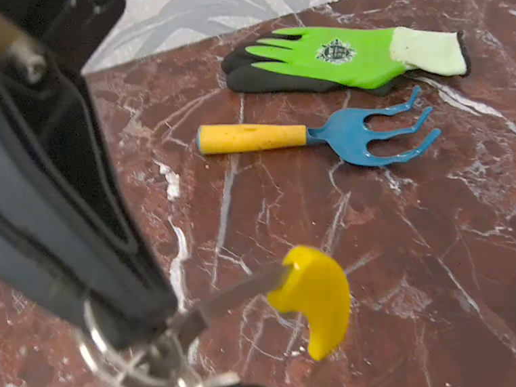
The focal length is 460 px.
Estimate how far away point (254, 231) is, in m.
0.377
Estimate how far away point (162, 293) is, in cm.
8.9
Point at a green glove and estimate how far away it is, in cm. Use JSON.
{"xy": [322, 59], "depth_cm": 48.3}
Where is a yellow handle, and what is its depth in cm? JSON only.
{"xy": [219, 138], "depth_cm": 43.1}
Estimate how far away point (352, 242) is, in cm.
35.3
